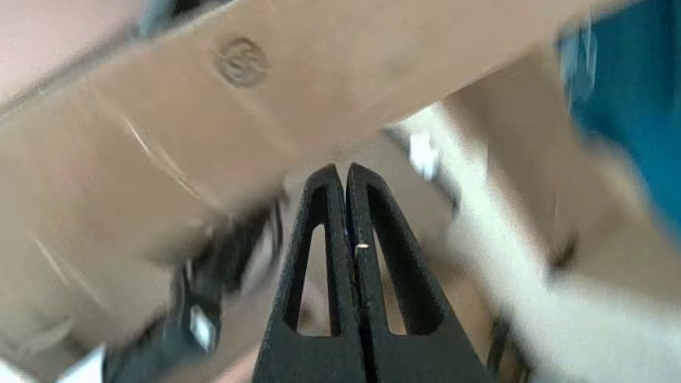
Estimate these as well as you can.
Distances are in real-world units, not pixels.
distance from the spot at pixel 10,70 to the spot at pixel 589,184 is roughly 101.3 cm
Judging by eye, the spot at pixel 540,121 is 53.3 cm from the camera.
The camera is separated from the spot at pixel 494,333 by 113.9 cm.
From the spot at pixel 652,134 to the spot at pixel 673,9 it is 10.4 cm.
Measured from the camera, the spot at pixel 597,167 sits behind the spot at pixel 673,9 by 20.9 cm.
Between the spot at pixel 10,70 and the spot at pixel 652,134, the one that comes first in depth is the spot at pixel 652,134.
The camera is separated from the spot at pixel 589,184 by 55.5 cm.
